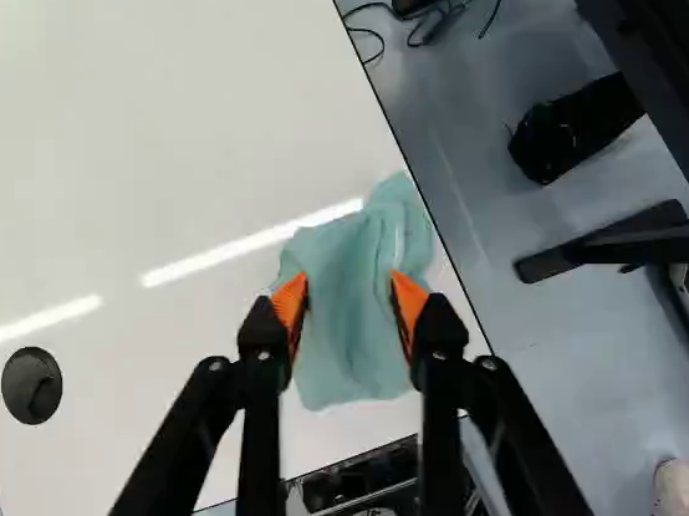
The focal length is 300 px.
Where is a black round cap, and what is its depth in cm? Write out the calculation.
Location: (30, 386)
Opposite edges: (32, 347), (32, 424)
Apparent span = 424 − 347 = 77 px
Physical span ≈ 8.9 cm
Depth = focal length × physical span ÷ apparent span = 300 × 8.9 ÷ 77 = 34.7 cm
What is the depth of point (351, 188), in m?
0.329
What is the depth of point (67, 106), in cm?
37.0
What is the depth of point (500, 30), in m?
1.134
